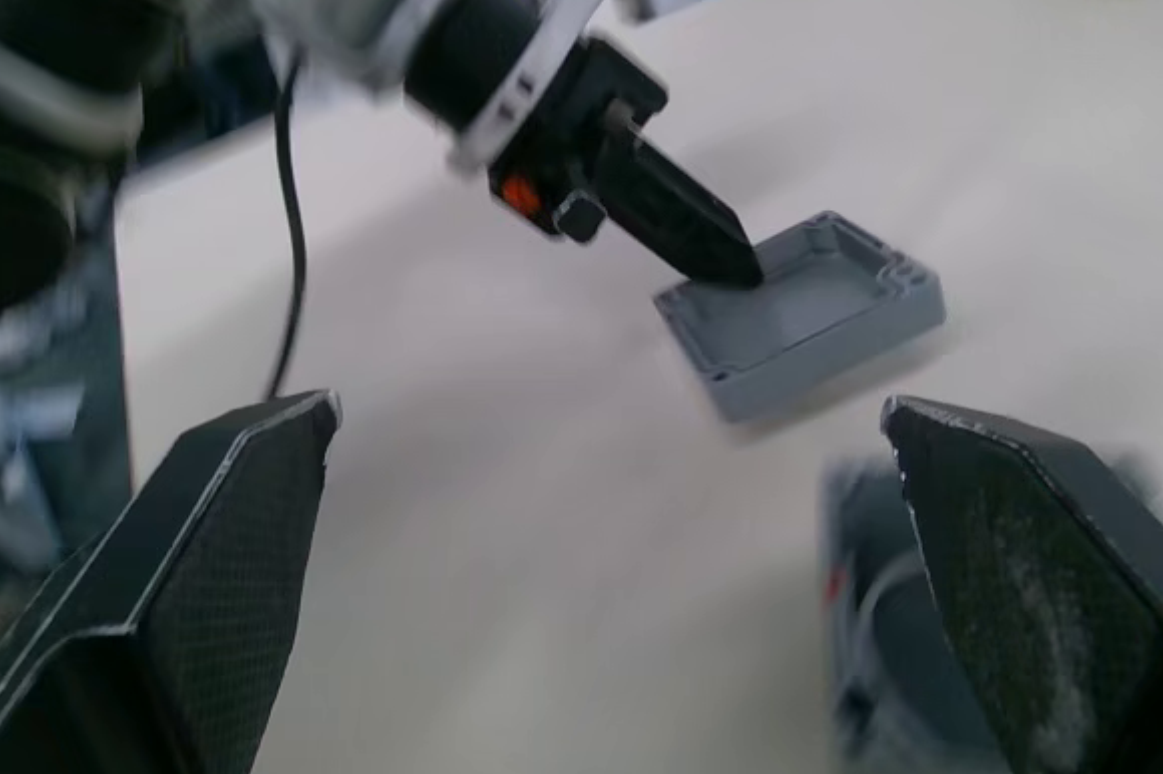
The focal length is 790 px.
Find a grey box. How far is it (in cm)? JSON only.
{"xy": [845, 297], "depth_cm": 25.9}
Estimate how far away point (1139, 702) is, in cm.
6.0
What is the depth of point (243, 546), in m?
0.073
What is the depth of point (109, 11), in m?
0.220
